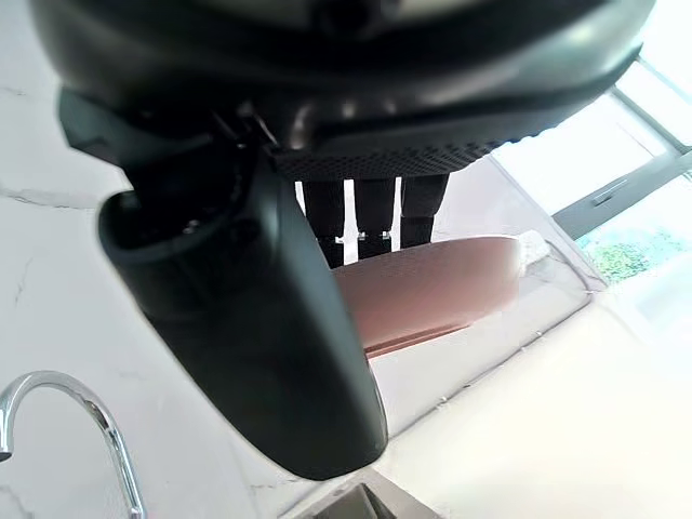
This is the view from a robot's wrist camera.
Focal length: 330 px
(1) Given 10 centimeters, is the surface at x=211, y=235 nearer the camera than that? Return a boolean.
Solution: True
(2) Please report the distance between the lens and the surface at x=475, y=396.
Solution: Roughly 58.1 centimeters
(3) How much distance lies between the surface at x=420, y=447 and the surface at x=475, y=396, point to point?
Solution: Roughly 13.5 centimeters
